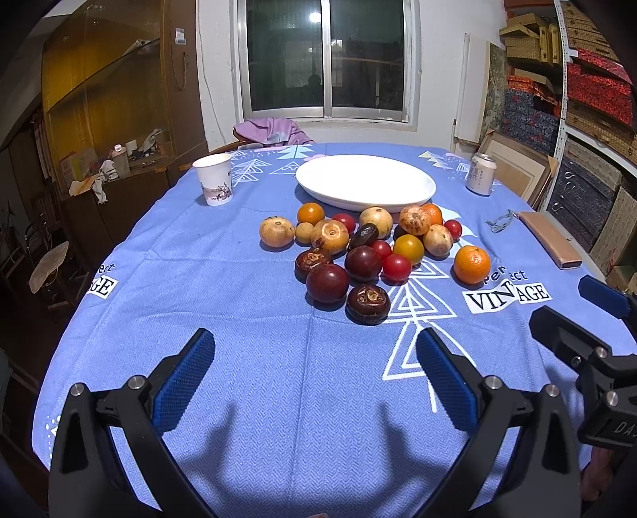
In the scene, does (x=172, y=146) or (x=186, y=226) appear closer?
(x=186, y=226)

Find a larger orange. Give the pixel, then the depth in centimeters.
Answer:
(472, 264), 23.5 centimeters

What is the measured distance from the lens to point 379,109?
137.9 cm

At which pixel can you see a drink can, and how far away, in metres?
[481, 174], 0.430 metres

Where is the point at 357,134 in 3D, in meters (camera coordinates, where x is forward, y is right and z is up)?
(1.401, 0.275, 0.823)

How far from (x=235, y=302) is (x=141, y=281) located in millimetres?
147

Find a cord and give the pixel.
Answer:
[503,220]

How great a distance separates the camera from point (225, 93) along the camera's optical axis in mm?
1182

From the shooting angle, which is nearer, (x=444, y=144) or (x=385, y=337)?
(x=385, y=337)

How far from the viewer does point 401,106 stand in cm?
136.1

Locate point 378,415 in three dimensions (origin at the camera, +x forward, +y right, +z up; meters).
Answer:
(0.150, 0.046, -0.112)

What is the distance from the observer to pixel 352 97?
1341 millimetres

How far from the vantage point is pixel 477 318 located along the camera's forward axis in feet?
0.689

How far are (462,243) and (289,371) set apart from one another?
0.297m

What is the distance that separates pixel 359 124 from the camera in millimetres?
1364

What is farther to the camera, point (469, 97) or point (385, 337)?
point (469, 97)

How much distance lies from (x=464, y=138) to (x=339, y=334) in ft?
5.836

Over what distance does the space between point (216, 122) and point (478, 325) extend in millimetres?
1665

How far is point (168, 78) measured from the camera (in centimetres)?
78.1

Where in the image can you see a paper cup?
(214, 184)

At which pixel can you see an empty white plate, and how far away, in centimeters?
(365, 182), 46.1 centimeters

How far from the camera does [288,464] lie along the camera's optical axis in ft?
0.406
